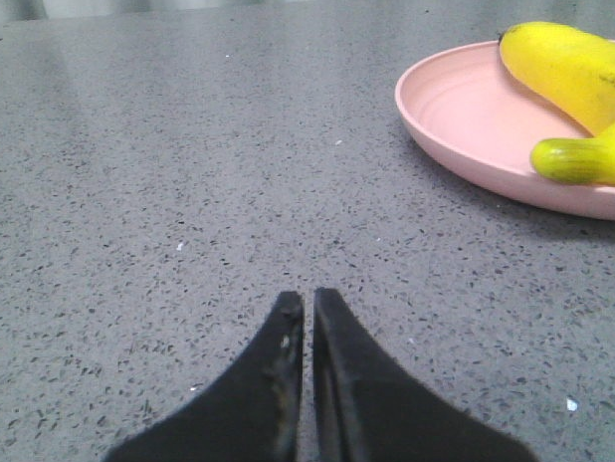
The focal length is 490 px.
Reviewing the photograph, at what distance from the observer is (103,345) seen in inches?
6.90

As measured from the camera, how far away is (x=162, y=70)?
413 mm

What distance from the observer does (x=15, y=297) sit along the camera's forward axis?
197 mm

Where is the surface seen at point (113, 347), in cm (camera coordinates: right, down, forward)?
(-6.7, 4.1, 17.4)

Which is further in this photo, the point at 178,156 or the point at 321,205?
the point at 178,156

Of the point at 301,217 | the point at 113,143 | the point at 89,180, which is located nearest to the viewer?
the point at 301,217

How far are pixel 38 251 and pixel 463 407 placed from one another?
18.5cm

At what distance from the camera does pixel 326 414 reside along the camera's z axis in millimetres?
88

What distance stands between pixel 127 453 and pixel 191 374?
114 mm

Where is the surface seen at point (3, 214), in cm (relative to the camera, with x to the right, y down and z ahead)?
(-15.1, -0.8, 24.6)

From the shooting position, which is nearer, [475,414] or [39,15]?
[475,414]

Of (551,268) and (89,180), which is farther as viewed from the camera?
(89,180)

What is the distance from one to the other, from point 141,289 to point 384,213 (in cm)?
11.2

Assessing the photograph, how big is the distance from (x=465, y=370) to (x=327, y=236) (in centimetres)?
8.3

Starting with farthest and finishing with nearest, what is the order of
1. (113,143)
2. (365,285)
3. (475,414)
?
(113,143) > (365,285) > (475,414)

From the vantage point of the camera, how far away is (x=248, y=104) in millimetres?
346

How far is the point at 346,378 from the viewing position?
0.245 ft

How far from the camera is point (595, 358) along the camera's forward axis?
0.161 metres

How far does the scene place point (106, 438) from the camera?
0.483 ft

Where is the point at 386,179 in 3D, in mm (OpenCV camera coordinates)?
(41, -27, 254)

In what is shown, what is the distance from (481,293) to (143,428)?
0.124m

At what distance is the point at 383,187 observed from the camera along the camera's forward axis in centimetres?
24.8

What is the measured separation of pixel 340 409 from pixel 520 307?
134 mm
